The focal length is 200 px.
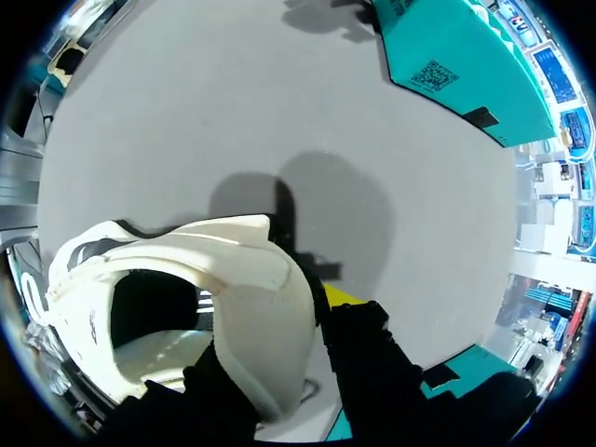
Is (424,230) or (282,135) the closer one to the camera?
(282,135)

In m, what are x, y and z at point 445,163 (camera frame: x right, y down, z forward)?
(0.169, -0.060, 0.183)

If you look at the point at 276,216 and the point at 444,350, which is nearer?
the point at 276,216

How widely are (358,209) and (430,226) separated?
0.092 m

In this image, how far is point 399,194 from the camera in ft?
0.574

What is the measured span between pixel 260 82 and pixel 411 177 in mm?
175

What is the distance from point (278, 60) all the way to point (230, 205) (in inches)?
6.07

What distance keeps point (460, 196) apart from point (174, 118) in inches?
12.99

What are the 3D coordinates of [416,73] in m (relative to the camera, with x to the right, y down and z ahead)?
(0.118, -0.146, 0.139)

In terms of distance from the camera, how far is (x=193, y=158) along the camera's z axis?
15.0 cm

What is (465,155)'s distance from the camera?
0.188 m

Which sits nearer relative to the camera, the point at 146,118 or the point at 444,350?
the point at 146,118

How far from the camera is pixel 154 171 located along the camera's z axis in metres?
0.144

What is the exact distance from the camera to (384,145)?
17.1cm

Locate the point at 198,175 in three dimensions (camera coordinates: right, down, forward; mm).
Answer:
(-89, -34, 151)

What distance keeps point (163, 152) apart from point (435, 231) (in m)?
0.290

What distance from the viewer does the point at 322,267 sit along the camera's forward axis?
0.549 feet

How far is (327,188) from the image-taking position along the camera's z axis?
0.165 m

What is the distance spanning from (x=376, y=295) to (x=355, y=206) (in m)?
0.092

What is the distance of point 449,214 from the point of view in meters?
0.185

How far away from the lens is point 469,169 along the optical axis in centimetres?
19.0
